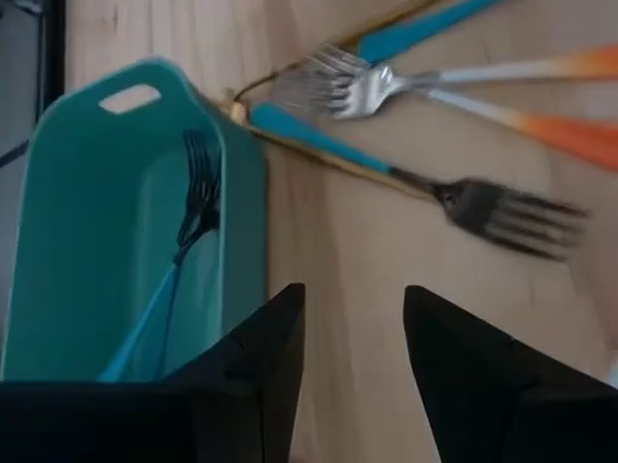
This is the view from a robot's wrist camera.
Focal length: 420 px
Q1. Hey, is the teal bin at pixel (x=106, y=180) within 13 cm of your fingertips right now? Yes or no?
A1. no

